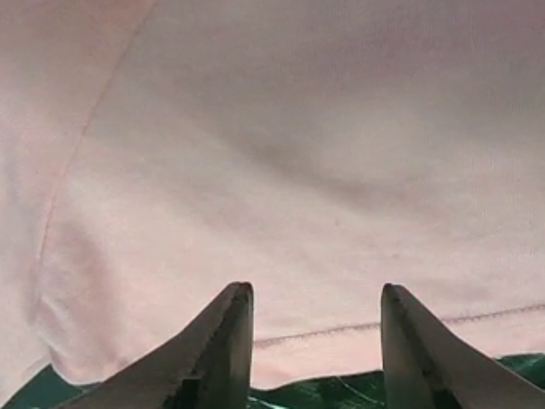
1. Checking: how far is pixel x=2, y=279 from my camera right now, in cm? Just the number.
21.2
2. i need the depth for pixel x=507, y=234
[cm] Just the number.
16.7
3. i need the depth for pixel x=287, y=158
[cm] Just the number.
15.8
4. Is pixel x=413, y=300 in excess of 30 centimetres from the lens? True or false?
False
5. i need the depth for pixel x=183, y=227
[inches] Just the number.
7.2
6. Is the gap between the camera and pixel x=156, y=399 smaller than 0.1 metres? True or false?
True
